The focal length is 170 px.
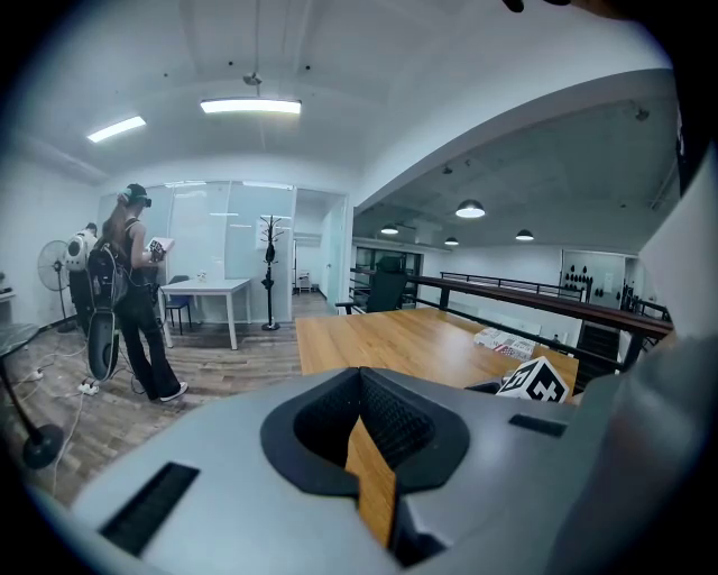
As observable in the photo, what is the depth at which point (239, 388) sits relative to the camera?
4.090 ft

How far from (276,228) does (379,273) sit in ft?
6.939

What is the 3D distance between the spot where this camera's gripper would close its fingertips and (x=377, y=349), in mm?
566

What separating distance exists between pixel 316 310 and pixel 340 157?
355.5 centimetres

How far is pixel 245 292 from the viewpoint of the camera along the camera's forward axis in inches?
108.68

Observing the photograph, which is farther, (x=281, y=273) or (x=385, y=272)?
(x=281, y=273)

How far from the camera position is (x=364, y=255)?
709.5cm

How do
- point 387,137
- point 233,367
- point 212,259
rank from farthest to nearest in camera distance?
point 212,259 > point 387,137 > point 233,367

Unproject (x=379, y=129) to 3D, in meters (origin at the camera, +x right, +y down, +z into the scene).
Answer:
(0.348, -2.737, 2.349)

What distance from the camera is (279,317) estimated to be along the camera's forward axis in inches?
120.46

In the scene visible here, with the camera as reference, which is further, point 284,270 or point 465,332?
point 284,270

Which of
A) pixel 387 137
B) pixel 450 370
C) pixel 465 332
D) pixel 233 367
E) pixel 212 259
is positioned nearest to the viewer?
pixel 450 370

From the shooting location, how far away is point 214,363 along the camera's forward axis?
1.507m

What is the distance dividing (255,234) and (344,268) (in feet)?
5.932

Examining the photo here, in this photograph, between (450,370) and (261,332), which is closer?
(450,370)

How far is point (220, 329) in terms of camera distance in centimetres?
238.9

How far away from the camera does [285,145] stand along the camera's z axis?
2549mm

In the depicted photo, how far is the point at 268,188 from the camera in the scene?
2.627m

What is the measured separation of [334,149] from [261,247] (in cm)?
242.7

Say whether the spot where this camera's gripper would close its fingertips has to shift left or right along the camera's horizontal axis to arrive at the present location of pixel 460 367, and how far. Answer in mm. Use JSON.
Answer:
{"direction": "right", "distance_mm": 347}

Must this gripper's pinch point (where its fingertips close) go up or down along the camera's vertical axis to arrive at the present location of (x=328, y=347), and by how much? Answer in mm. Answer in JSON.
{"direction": "down", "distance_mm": 187}

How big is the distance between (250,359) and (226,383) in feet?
1.560

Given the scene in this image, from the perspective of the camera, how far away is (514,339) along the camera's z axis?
633 mm

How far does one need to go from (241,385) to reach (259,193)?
2.990 metres

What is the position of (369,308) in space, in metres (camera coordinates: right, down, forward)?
(0.114, 0.261, 1.963)

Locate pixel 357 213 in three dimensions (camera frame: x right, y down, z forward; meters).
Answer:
(-0.058, -1.639, 3.694)

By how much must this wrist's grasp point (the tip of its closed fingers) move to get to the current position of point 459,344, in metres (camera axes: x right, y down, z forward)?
(0.450, 0.215, 0.586)
